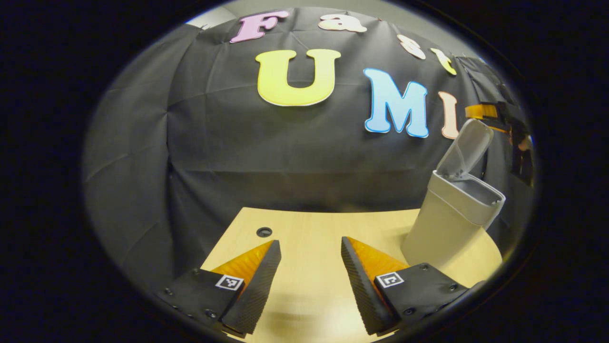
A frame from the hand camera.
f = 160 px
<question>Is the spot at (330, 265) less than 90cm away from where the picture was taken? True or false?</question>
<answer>True.</answer>
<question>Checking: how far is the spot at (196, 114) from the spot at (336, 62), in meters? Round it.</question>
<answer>0.66m.</answer>
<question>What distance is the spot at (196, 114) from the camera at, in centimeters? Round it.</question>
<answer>51cm.</answer>
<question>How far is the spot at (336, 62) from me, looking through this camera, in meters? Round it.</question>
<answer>0.45m.</answer>
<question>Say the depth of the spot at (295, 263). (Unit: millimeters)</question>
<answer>375mm.</answer>
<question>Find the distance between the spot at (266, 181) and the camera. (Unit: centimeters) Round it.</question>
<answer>62cm.</answer>
